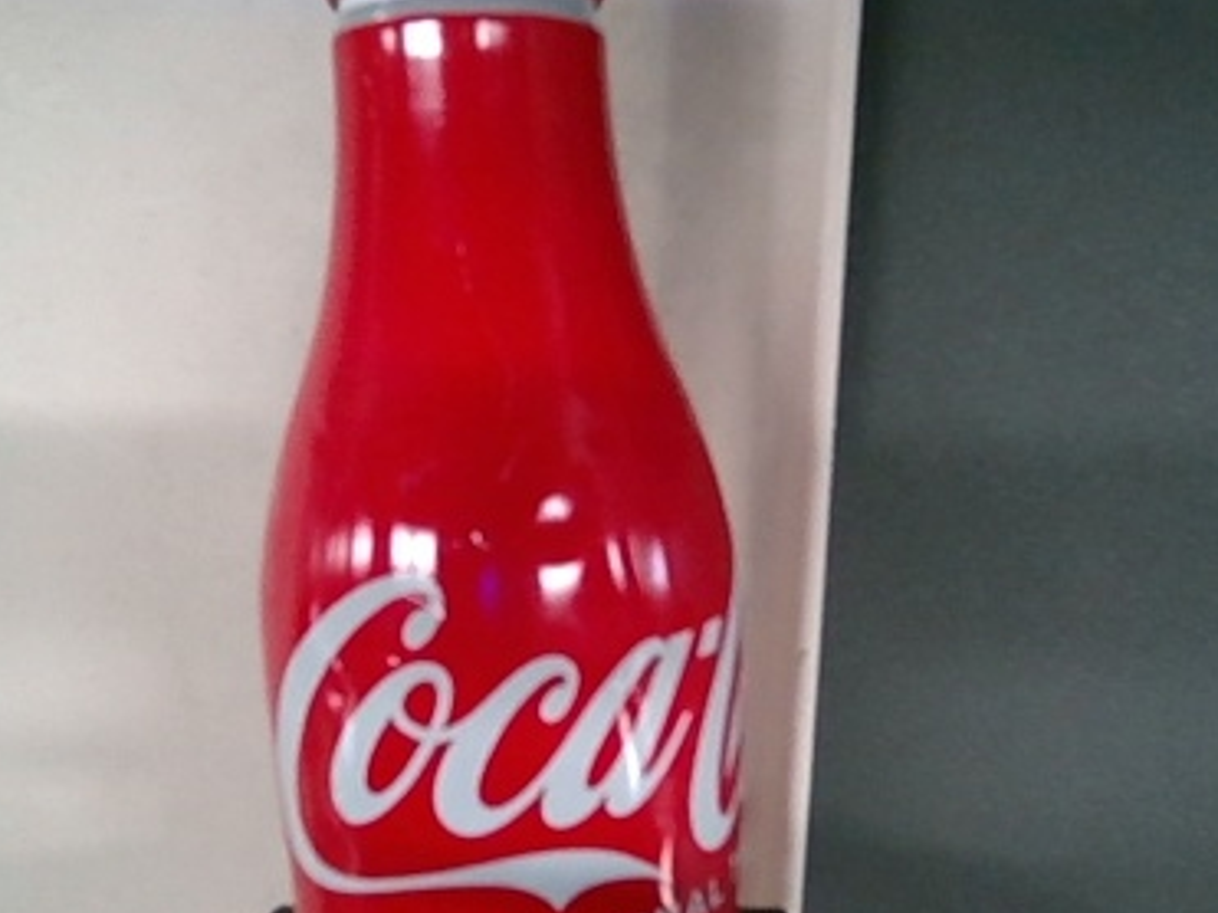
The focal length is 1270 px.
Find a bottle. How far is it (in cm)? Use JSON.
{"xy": [500, 619], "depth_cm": 10.8}
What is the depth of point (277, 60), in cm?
17.6
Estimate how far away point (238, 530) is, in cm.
18.6
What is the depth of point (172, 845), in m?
0.193
